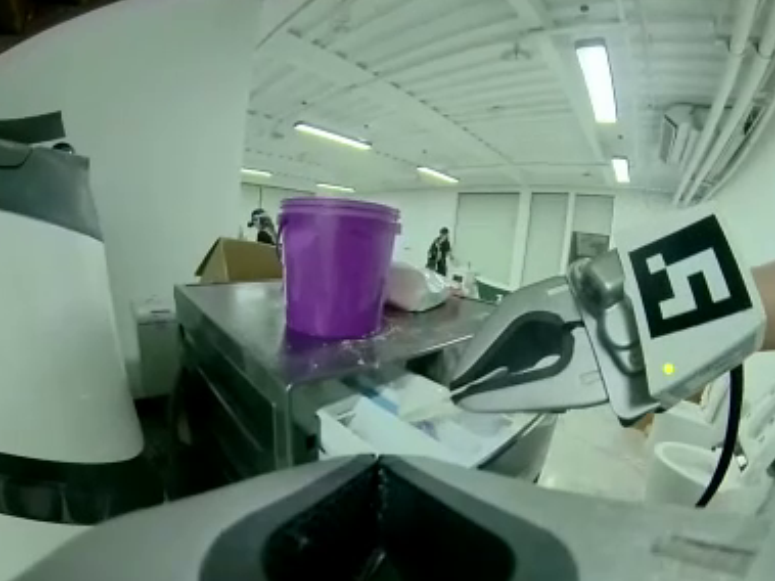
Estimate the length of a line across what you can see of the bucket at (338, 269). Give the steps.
Actual size: about 13.4 cm
Edges: (283, 271), (389, 271)
Size in the image = 389 - 283 = 106 px
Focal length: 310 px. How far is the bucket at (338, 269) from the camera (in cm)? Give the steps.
Depth = focal length * actual size / size in the image = 310 * 13.4 / 106 = 39.2 cm
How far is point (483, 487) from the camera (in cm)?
7.7
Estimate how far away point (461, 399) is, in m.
0.205
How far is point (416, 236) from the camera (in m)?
5.200
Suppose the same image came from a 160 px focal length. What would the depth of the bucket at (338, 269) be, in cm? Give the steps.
Depth = focal length * actual size / size in the image = 160 * 13.4 / 106 = 20.2 cm
